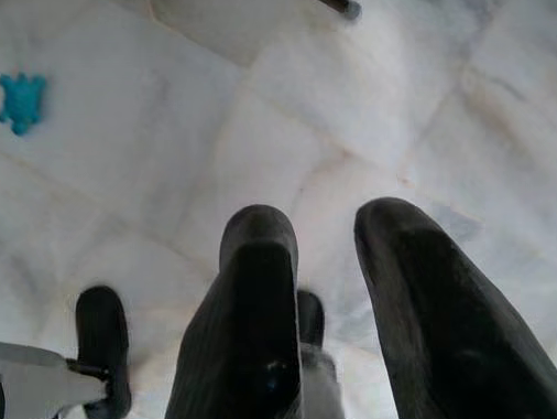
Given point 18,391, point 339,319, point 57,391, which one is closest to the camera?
point 18,391

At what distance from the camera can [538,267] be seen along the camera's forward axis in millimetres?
665

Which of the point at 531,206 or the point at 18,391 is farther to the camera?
the point at 531,206

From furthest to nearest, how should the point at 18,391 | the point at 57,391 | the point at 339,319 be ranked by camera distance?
the point at 339,319 → the point at 57,391 → the point at 18,391

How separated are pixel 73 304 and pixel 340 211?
0.424 metres

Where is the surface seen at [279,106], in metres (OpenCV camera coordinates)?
(0.000, -0.155, 0.681)

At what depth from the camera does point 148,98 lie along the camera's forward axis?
68.5cm

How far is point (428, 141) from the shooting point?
67.8 cm

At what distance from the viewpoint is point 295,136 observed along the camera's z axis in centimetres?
67.8

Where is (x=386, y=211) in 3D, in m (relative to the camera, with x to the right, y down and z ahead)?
(0.021, 0.000, 0.088)

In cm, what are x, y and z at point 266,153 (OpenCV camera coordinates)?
(-1.8, -8.3, 67.6)

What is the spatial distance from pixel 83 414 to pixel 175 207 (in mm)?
333

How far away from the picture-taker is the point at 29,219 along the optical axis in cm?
67.1

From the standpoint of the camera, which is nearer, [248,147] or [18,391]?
[18,391]

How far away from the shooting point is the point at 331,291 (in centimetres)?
66.1

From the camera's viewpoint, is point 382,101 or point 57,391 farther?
point 382,101

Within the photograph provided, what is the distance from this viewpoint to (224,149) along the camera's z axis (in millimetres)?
677

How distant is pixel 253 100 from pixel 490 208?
0.391m

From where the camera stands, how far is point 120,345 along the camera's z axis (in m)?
0.633

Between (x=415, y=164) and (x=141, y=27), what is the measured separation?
0.472m

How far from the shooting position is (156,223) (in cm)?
66.9

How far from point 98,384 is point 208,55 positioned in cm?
49.0

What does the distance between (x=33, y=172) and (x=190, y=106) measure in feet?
0.856
